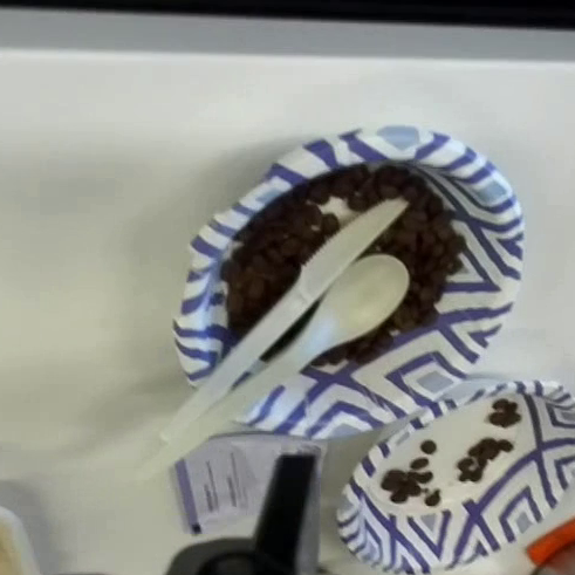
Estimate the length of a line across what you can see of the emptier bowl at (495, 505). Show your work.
Real span: about 14.6 cm
Edge pixels: (358, 560), (573, 397)
Apparent span = sqrt((573 - 358)^2 + (560 - 397)^2) = 270 px
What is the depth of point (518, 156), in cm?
37.6
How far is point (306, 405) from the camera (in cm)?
38.9
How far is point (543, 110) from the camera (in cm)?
36.5
